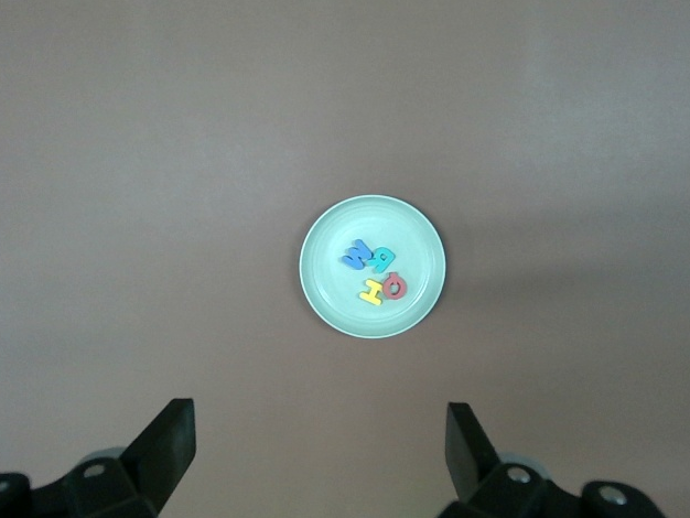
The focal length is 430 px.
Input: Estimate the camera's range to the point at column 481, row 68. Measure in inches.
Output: 22.4 inches
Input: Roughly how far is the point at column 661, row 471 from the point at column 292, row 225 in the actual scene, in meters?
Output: 0.672 meters
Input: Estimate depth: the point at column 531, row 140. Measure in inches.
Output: 22.9 inches
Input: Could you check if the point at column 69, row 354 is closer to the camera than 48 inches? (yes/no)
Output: yes
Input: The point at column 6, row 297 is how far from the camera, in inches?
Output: 25.1 inches
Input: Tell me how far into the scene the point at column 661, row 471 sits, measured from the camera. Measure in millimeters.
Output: 641 millimeters
